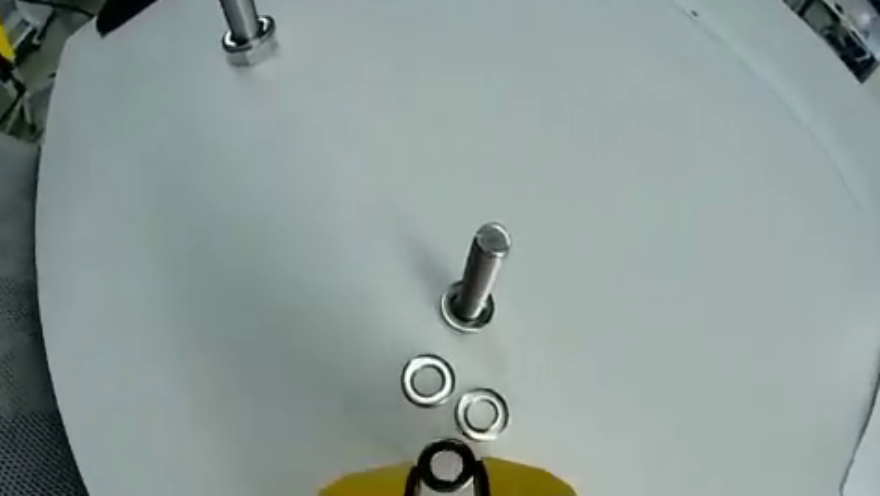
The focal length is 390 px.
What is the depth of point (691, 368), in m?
0.144
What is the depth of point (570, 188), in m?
0.171
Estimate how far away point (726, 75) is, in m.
0.224
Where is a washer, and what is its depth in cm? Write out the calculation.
Pixel: (422, 363)
Opposite edges: (401, 380), (453, 380)
Size in pixels = 453 - 401 = 52 px
Actual size ≈ 1.9 cm
Distance = focal length · actual size / size in pixels = 390 · 1.9 / 52 = 14.2 cm
